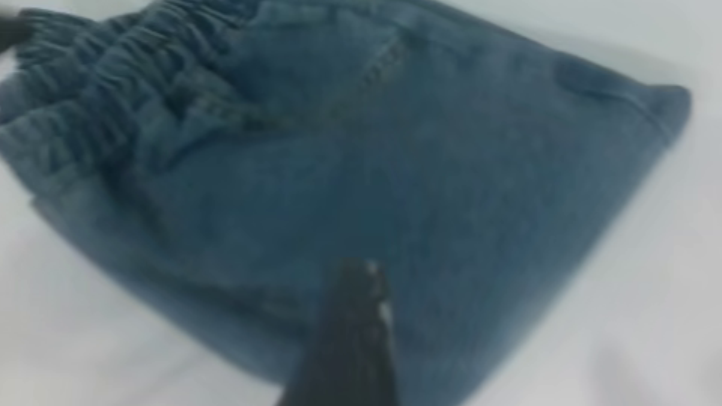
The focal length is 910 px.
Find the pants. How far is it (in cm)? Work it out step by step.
Pixel: (409, 155)
Endpoints: (16, 64), (575, 270)
Span in the image = √((575 - 16)² + (270 - 64)²) = 596 px
True span ≈ 32.0 cm
Distance = focal length · true span / span in the image = 910 · 32.0 / 596 = 48.9 cm
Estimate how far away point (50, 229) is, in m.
0.530
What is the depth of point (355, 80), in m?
0.491
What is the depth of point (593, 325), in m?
0.417
